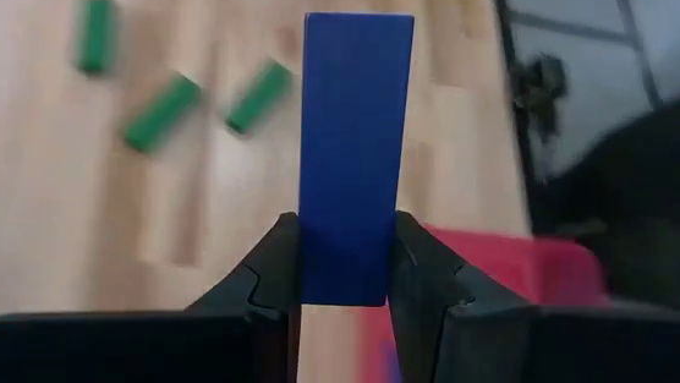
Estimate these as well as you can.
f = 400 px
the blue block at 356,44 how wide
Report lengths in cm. 2.3 centimetres wide.
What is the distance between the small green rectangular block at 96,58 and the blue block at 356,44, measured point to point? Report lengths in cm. It's about 31.9 centimetres.
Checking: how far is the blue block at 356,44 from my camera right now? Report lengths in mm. The blue block at 356,44 sits about 88 millimetres away.
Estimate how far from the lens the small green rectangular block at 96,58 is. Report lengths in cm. I'd say 33.6 centimetres.
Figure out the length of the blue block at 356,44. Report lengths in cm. I'd say 7.0 centimetres.
